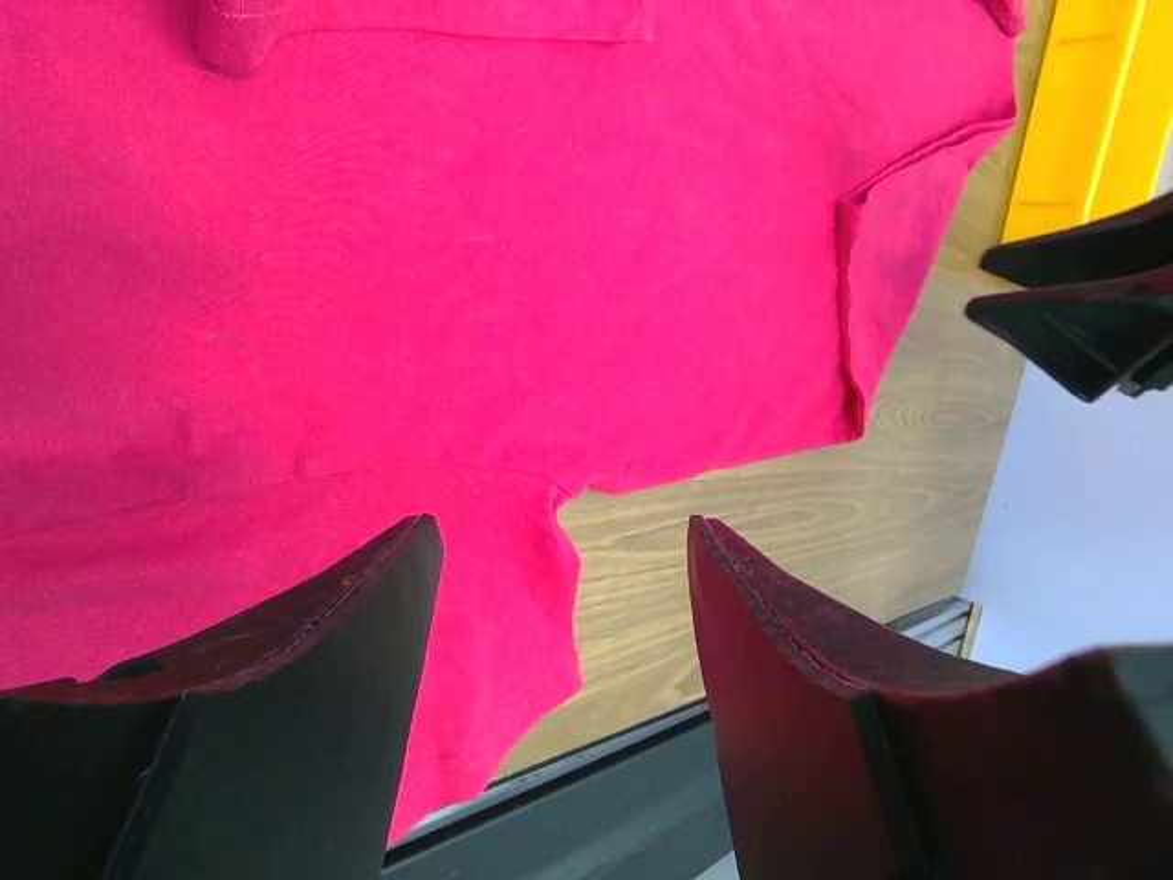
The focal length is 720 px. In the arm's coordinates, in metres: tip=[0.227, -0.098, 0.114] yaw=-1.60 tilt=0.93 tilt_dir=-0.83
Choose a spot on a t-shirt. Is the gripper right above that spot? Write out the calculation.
T-shirt: pixel (356, 266)
Spot straight below the gripper: (340, 434)
Gap right in the image ≈ 0.011 m
Gap up in the image ≈ 0.049 m
Image right, in the arm's axes = (cos(yaw), sin(yaw)) = (cos(-1.60), sin(-1.60)) = (-0.029, -1.000)
Image up, in the arm's axes = (-sin(yaw), cos(yaw)) = (1.000, -0.029)
Move = gap right * image right + gap up * image up = 0.011 * (-0.029, -1.000) + 0.049 * (1.000, -0.029) = (0.049, -0.012) m
Target = tip + move = (0.227, -0.098) + (0.049, -0.012) = (0.276, -0.110) m
Distance to move = sqrt(0.049^2 + (-0.012)^2) = 0.050 m
Lined up (within 0.02 m)? 0.050 >= 0.02, so no
